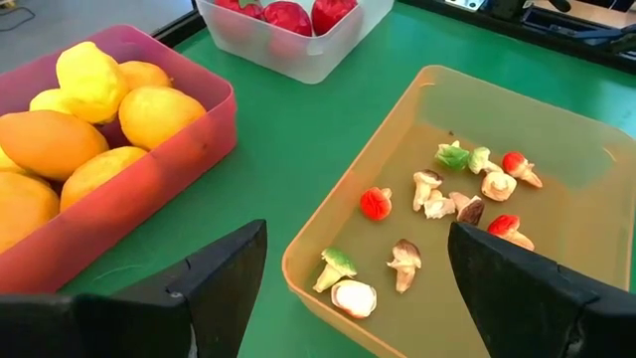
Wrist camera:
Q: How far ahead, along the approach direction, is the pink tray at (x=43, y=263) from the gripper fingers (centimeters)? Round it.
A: I'd say 9 centimeters.
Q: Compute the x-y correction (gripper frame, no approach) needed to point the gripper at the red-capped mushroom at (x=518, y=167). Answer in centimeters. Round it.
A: Go 18 centimeters right and 4 centimeters down.
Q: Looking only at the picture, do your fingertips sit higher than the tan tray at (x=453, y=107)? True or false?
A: False.
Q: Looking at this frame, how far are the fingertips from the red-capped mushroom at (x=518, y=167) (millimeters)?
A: Estimated at 265 millimeters.
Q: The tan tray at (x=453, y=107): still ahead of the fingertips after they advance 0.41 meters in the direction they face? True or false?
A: false
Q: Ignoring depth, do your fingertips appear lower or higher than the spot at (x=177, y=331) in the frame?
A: The fingertips are higher in the frame.
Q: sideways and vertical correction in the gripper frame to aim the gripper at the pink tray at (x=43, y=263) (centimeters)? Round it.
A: Move 21 centimeters left and 7 centimeters down.
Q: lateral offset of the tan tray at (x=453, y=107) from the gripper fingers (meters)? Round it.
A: About 0.12 meters right, I think.
